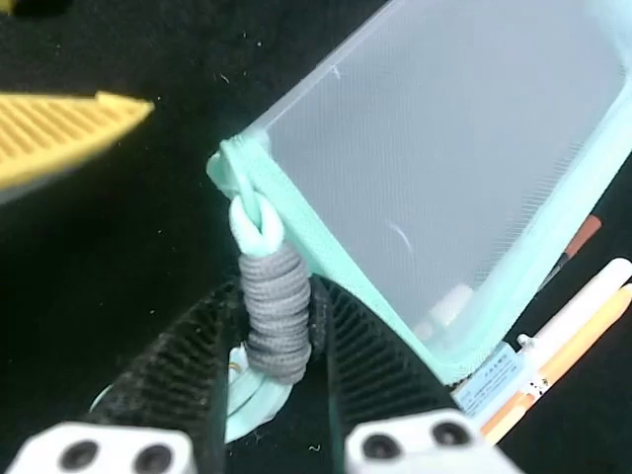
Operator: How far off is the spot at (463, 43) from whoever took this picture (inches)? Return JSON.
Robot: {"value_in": 8.2}
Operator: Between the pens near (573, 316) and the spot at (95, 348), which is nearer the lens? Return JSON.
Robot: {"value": "spot at (95, 348)"}
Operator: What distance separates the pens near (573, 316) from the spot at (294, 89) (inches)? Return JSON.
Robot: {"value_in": 6.7}
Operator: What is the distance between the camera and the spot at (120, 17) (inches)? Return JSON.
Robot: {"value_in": 7.3}
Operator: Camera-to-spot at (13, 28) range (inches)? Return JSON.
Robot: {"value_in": 7.1}
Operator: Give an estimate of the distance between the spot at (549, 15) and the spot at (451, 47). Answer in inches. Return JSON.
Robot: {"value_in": 2.1}
